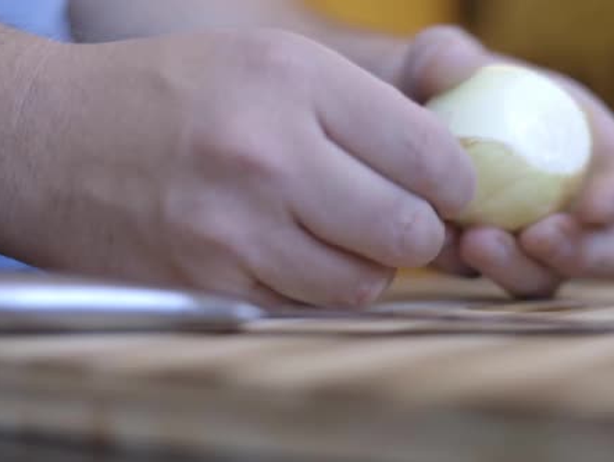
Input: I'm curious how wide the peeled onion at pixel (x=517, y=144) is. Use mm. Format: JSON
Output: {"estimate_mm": 63}
